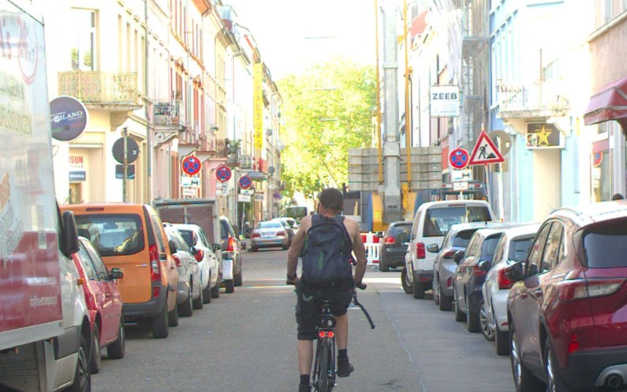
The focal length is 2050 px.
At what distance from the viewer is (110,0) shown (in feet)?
197

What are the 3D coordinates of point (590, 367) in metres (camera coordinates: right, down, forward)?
(2.02, 1.24, 14.86)

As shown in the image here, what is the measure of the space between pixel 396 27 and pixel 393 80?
5.80 ft

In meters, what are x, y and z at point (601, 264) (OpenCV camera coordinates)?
(2.10, 0.49, 14.93)

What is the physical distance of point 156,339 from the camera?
26.3 m

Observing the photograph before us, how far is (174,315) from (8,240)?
14327mm

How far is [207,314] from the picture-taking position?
3225cm

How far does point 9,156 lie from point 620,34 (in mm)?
30507

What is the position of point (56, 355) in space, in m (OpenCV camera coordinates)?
(-1.93, 1.19, 15.38)

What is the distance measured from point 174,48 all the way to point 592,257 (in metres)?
59.9

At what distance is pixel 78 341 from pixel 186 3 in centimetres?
6486

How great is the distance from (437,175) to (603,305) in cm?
5504

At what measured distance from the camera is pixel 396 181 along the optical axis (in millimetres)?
69791

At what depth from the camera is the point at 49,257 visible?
14.0 m

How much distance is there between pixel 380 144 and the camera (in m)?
69.9

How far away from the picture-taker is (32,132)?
13.7 metres

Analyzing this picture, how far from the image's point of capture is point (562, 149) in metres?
60.2

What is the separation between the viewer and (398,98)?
69.1 meters
